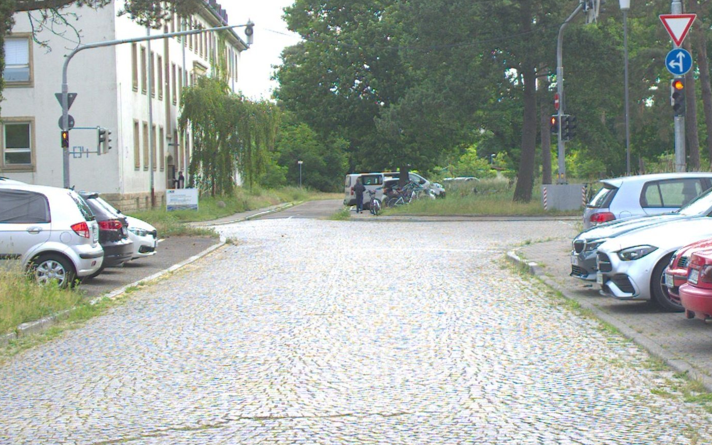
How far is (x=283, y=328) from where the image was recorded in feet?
57.0

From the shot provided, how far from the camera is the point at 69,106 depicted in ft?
239

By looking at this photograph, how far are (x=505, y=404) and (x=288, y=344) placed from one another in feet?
14.2

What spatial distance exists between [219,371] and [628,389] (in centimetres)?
319

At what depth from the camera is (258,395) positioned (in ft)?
39.9

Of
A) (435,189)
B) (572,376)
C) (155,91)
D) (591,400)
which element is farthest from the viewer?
(155,91)

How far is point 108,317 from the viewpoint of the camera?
20554mm

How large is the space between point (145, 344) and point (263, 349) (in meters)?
1.45

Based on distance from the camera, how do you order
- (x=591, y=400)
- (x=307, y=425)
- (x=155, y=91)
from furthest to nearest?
(x=155, y=91) > (x=591, y=400) > (x=307, y=425)

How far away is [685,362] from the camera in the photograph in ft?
47.1

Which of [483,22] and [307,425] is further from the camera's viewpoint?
[483,22]

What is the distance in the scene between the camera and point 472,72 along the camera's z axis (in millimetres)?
65903

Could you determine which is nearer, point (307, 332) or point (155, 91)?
point (307, 332)

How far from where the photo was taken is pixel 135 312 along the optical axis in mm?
21052

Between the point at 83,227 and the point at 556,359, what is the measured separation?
35.8 feet

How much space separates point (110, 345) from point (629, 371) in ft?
16.9

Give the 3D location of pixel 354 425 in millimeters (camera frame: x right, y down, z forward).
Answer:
(-9, 1212, 10580)

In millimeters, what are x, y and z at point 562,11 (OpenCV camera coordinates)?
(8018, -8134, 68163)

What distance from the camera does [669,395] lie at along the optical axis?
1244cm

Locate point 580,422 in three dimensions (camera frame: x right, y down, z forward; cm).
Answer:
(138, 122, 1082)

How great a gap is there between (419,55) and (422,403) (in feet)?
193

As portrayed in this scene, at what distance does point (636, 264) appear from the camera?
19.2 m

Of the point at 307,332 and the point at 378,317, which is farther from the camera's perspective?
the point at 378,317
